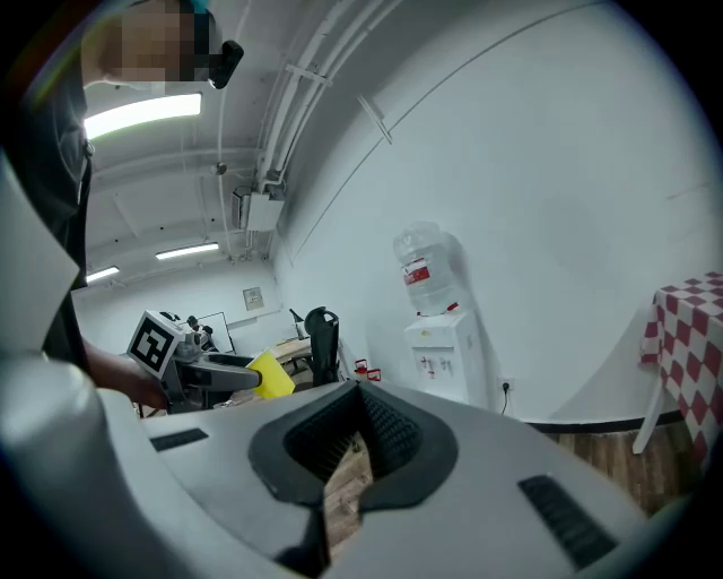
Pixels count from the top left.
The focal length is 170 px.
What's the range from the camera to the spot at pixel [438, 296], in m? About 0.753 m.
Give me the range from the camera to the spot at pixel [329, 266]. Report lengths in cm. About 184.9 cm.
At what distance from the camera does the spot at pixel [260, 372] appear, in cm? About 20.9 cm.
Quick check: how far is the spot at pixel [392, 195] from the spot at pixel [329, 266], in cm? About 104.8 cm.
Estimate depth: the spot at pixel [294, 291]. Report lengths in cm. About 297.1 cm.
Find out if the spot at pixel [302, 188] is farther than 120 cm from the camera Yes.
